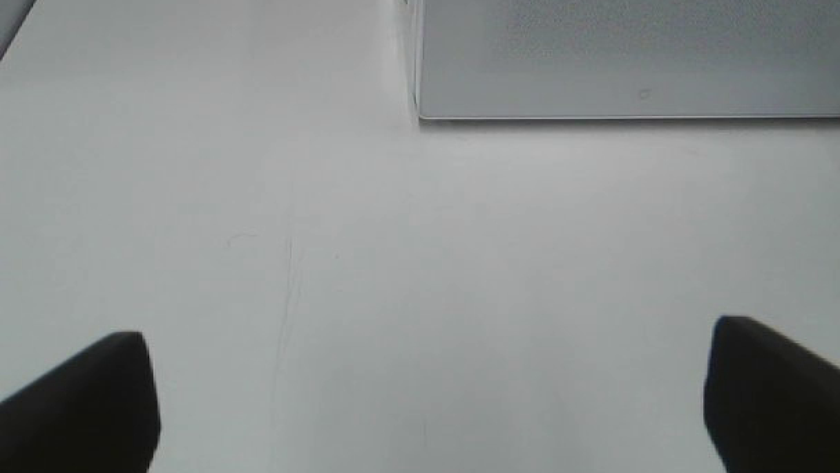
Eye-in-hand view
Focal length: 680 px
What distance is the microwave at (651, 3) from the robot's fingertips in mm?
Answer: 395 millimeters
